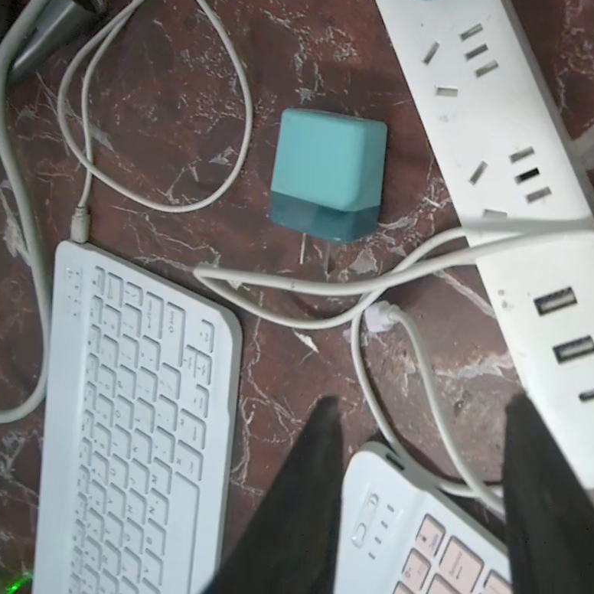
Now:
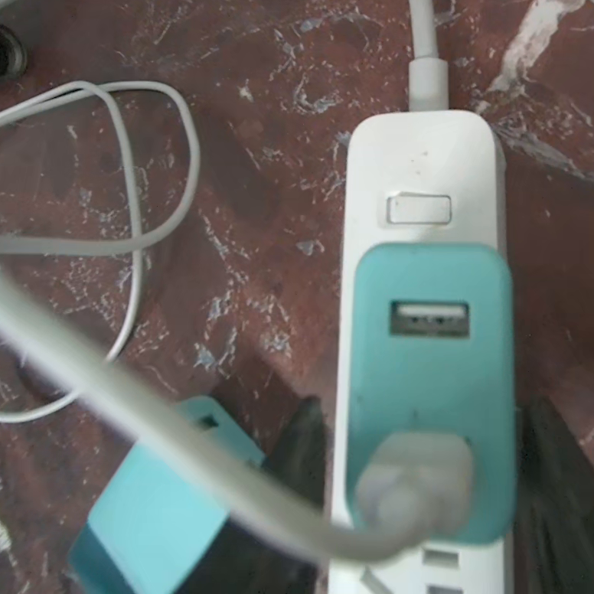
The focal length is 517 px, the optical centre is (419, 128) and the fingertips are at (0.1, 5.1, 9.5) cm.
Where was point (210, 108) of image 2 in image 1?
out of view
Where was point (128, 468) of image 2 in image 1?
[281, 148]
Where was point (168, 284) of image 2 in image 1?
[261, 67]
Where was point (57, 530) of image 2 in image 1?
[265, 253]
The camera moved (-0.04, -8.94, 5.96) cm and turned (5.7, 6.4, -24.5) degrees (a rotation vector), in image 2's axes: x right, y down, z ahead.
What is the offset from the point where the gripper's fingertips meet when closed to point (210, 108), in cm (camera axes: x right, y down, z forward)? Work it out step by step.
Same point in image 1: out of view, so can't triangulate
Depth by eye: about 19.3 cm
Right of the camera = (x - centre x) * depth / focal length = (210 - 419) * 19.3 / 517 = -7.8 cm
Down from the camera = (y - centre y) * depth / focal length = (108 - 128) * 19.3 / 517 = -0.7 cm
From the fingertips = (right, down, depth) - fingertips = (-7.8, -0.7, 19.3) - (0.1, 5.1, 9.5) = (-7.9, -5.8, 9.8) cm
Is that point where the fingertips would close? no
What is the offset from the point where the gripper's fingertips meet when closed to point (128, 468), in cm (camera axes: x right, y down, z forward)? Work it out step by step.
Same point in image 1: (281, 148)
Lens distortion: small
Without the rotation = (281, 148) rotated by (-5.7, -6.4, 24.5) degrees = (211, 126)
Disparity in y = 126 - 468 = -342 px
Pixels from centre = 126 - 128 = -2 px
Depth = (focal length * move down - pixels from centre * move ahead) / disparity = (517 * (-8.94) - (-2) * 5.96) / (-342) = (-4621.98 - (-11.92)) / (-342) = -4610.06 / (-342) = 13.5 cm
Right of the camera: about -7.6 cm
Down from the camera: about 8.3 cm
From the fingertips = (right, down, depth) - fingertips = (-7.6, 8.3, 13.5) - (0.1, 5.1, 9.5) = (-7.7, 3.2, 4.0) cm
Is that point where the fingertips would close? no
